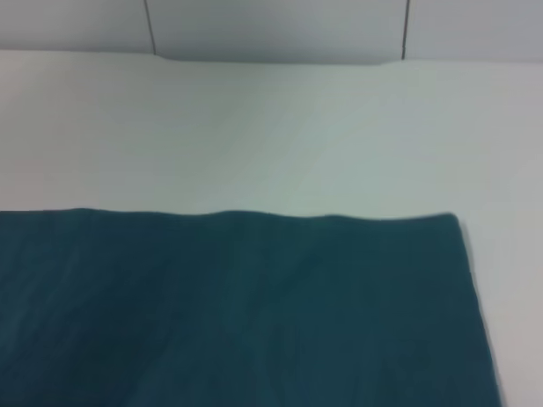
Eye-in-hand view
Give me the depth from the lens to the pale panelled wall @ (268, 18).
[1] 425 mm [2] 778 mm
[2]
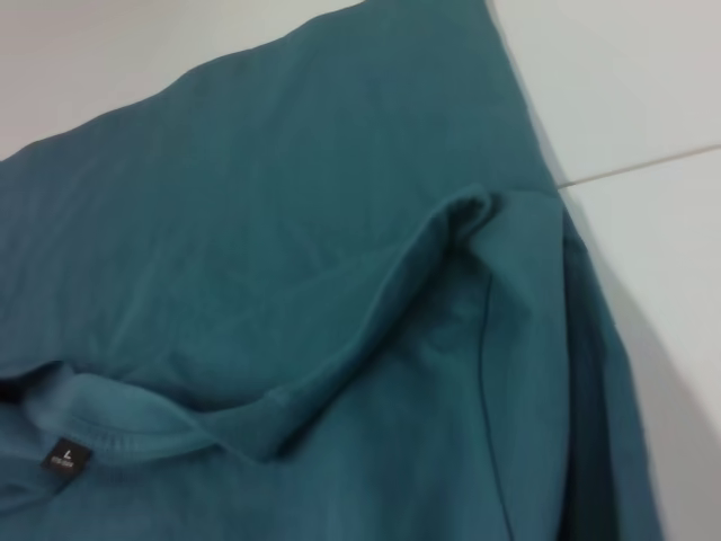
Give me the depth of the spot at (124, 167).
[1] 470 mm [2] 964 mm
[1]
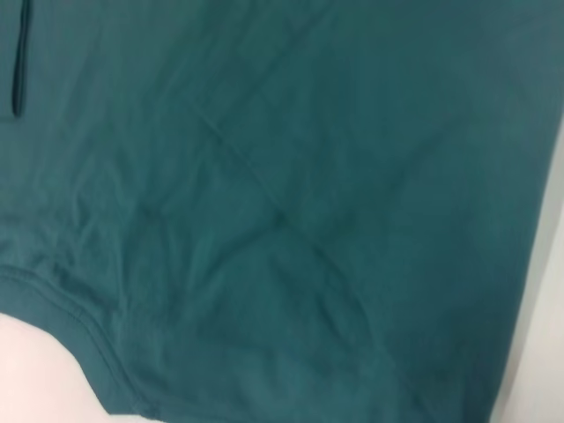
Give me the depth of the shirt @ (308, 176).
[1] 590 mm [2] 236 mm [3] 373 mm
[2]
